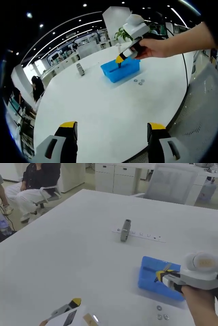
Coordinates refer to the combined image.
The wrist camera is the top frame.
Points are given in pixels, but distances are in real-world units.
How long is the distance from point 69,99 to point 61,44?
18.267 ft

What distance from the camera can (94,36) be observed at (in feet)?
13.259

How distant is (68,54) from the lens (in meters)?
3.929

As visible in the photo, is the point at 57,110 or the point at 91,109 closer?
the point at 91,109

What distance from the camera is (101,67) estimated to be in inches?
13.30

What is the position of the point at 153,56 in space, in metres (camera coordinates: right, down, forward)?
(0.141, -0.108, 0.205)

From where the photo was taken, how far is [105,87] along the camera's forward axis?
303mm

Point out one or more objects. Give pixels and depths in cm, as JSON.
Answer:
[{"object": "container", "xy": [124, 69], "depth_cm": 29.3}]

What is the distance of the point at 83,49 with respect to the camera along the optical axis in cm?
134.4

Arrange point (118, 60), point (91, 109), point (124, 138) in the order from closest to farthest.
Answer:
1. point (124, 138)
2. point (91, 109)
3. point (118, 60)

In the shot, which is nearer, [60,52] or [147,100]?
[147,100]

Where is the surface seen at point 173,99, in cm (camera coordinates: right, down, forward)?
(19.7, 4.0, 17.1)

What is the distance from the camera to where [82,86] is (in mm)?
366

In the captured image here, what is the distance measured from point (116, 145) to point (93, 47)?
1.720 m

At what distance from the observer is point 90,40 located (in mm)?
4048

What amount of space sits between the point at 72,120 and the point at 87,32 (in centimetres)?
563.8

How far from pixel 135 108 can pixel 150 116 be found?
0.051 metres

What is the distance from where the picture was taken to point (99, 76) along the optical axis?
38.6 centimetres
